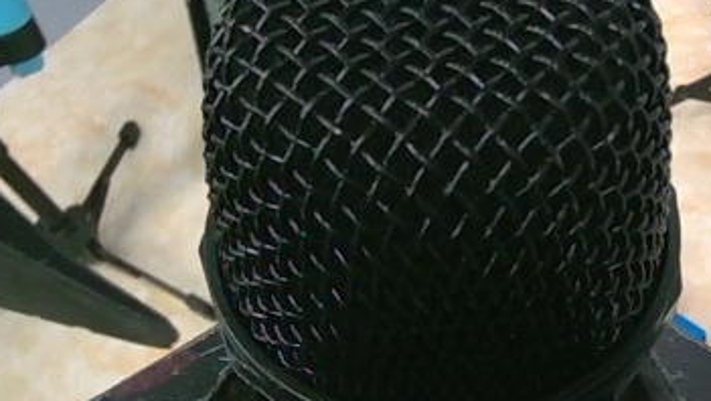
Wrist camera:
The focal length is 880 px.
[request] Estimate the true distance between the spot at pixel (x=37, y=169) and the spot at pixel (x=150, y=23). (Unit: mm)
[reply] Roughly 171 millimeters in a straight line.
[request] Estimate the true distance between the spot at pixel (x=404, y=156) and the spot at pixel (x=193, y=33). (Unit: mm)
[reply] Roughly 744 millimeters in a straight line.
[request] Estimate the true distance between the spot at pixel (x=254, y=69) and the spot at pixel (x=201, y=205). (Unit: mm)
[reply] Roughly 584 millimeters in a straight line.
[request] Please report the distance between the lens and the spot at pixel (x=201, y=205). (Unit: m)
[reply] Maybe 0.653 meters.
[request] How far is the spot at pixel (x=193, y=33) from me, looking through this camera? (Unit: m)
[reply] Estimated at 0.789 meters.
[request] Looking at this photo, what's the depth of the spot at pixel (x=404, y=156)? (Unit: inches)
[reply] Roughly 2.9 inches.
